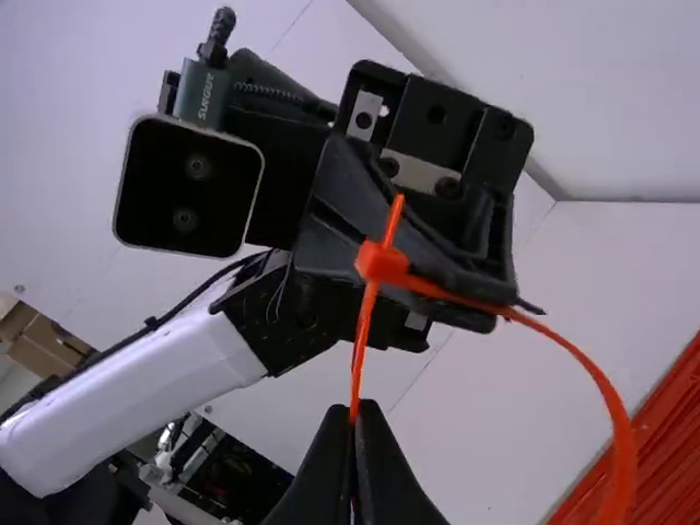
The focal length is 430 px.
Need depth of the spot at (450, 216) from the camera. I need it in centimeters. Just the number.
13.6
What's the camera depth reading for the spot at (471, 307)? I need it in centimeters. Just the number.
8.3
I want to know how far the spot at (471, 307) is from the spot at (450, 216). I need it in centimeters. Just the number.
5.8
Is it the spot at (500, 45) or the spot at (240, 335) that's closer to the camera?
spot at (240, 335)
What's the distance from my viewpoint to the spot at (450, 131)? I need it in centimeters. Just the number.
15.1
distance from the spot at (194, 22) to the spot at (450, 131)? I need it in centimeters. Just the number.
73.7
